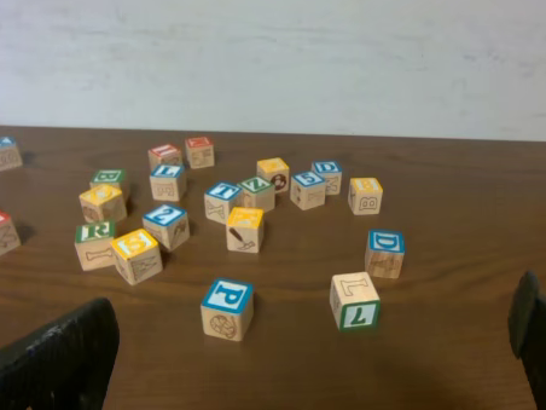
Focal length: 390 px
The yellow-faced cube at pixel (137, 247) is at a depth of 32.1 cm.
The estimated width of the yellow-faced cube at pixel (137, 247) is 3.6 cm.
